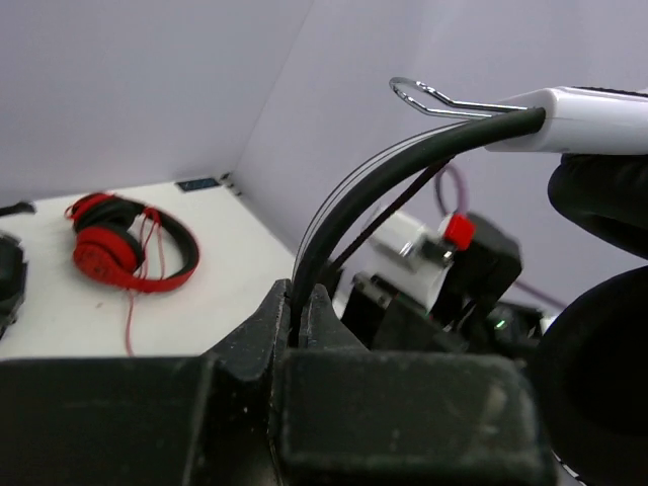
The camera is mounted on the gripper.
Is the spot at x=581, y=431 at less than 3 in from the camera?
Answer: No
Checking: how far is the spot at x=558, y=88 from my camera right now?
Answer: 11.3 cm
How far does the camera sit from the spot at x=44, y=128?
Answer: 54.0 cm
